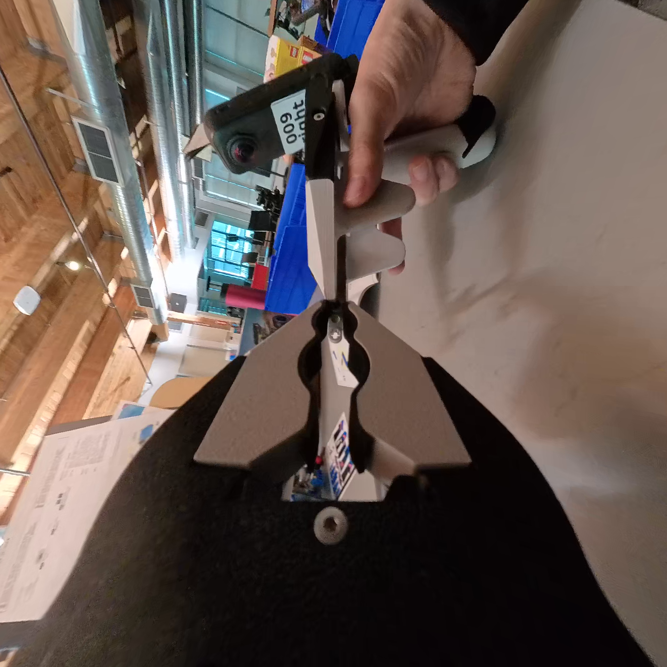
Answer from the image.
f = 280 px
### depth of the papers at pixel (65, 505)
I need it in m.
around 0.485 meters

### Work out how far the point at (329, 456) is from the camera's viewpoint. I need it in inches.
around 15.1 inches

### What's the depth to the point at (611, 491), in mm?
around 103 millimeters

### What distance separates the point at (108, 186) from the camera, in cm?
around 360.5 centimeters

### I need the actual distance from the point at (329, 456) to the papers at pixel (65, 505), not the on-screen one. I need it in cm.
around 48.9 centimeters

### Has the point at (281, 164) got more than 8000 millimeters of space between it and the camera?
no

